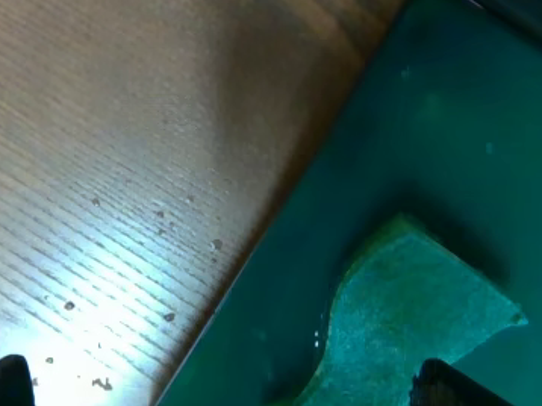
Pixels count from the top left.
### Sideways, where's the green sponge at (417,309) compared to the fingertips? Round it.
0.08 meters right

### How far ahead along the tool axis is the green sponge at (417,309) from the TCP? Round it.
0.09 meters

